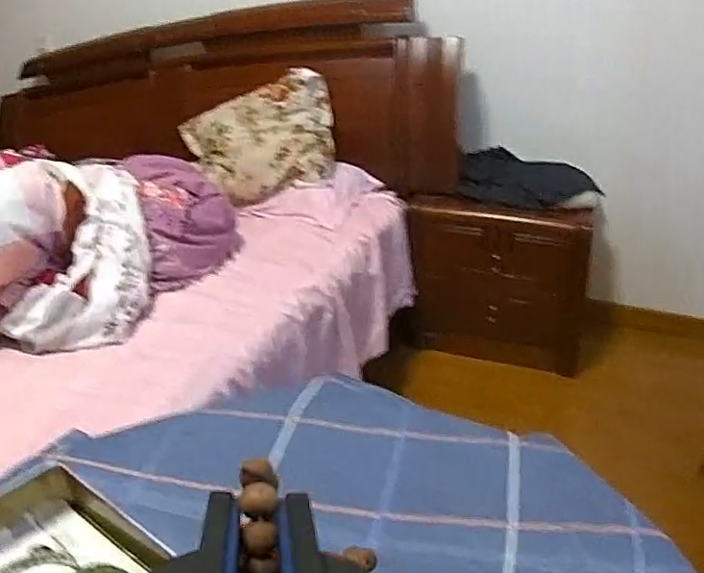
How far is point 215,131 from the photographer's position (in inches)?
68.69

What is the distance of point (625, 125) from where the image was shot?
5.606 feet

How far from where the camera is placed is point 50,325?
3.014 feet

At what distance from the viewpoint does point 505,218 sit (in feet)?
5.13

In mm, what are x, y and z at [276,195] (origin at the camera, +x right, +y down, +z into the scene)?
(-207, -255, 1627)

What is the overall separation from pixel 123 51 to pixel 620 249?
6.362 feet

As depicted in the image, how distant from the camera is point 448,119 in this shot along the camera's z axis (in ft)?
5.46

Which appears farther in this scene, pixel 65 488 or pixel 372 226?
pixel 372 226

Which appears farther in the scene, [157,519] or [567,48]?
[567,48]

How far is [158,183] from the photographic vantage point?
1249 millimetres

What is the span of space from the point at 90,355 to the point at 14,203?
1.061ft

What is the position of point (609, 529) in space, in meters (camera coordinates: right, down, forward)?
(0.182, 0.155, 0.350)

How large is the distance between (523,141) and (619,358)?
749mm

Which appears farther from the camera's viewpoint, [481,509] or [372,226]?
[372,226]

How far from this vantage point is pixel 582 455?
4.364 ft

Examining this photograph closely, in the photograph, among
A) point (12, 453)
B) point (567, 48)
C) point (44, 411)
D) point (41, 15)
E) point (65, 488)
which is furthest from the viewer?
point (41, 15)

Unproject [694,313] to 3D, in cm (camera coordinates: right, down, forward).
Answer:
(121.7, 5.5, 182.5)

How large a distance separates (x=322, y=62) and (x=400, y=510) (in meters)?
1.63

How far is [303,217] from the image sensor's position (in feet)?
5.11

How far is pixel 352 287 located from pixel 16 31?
2.23 metres

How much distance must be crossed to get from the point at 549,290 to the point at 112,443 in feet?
4.46

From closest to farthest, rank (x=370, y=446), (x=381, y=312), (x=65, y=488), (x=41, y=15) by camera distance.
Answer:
1. (x=65, y=488)
2. (x=370, y=446)
3. (x=381, y=312)
4. (x=41, y=15)

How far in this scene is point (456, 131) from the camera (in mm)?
1668
